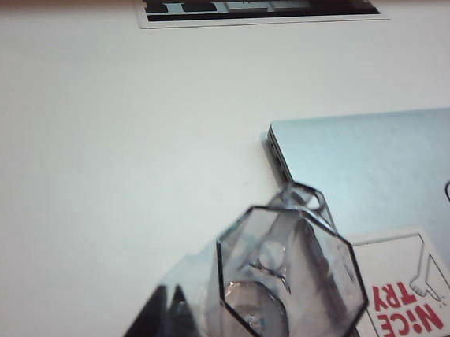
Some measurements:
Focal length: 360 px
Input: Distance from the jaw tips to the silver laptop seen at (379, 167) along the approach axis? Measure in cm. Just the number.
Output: 23.5
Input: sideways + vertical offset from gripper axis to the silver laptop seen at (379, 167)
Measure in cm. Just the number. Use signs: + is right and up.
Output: [17.5, -9.8]
